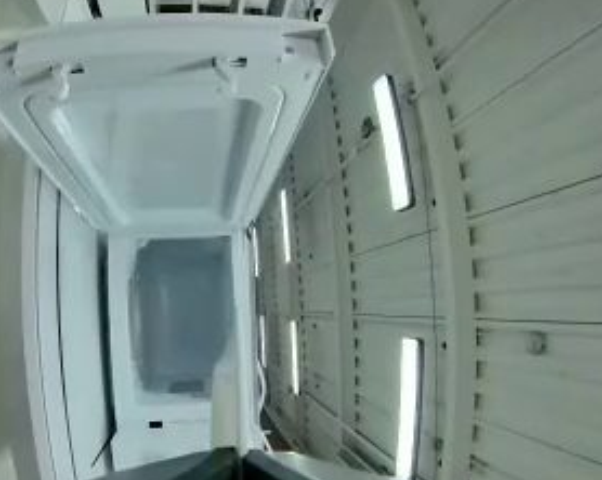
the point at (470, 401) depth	81.4 inches
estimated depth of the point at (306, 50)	8.2 inches
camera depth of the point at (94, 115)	8.5 inches
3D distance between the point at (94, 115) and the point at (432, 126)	100.4 inches
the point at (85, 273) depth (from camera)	15.2 inches
